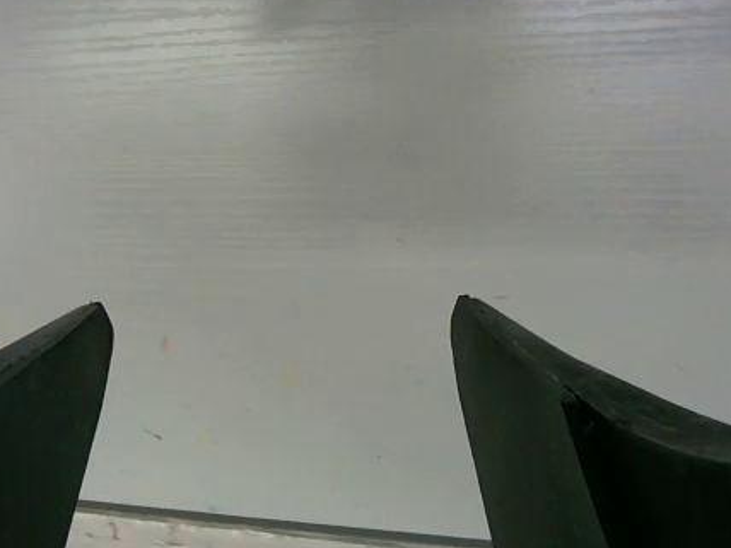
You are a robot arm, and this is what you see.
What depth would a depth sensor at the camera report for the point at (368, 229)? Reply in plain English.
Answer:
Around 9.4 inches.
How far does the point at (668, 282) lie from the point of view of this shot? Reply in plain English.
Answer:
9.7 inches, roughly.
camera to the point at (76, 222) distance pls
Reply in plain English.
Answer:
9.6 inches or so.
Estimate the depth separation of the point at (69, 74) relative to the point at (494, 357). Reply in plain English.
Answer:
The point at (69, 74) is farther by 3.3 inches.
Compute the depth of the point at (533, 497) in camera coordinates. Reply in plain English.
Answer:
That's 4.0 inches.
